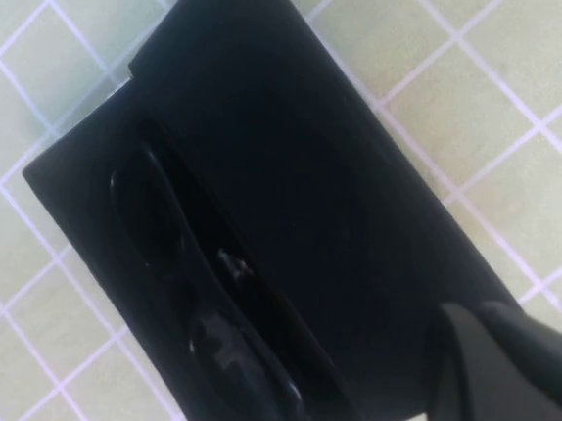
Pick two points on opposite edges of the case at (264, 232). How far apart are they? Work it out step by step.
True span ≈ 12.4 cm
Endpoints: (133, 332), (389, 138)
Apparent span = sqrt((389 - 133)^2 + (332 - 138)^2) = 321 px
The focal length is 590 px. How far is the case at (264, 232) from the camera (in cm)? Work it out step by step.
Distance = focal length * true span / apparent span = 590 * 12.4 / 321 = 22.8 cm
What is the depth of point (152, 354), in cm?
24.0
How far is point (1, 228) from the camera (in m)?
0.295
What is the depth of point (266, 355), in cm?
22.8
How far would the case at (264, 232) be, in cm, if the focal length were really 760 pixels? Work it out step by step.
Distance = focal length * true span / apparent span = 760 * 12.4 / 321 = 29.4 cm
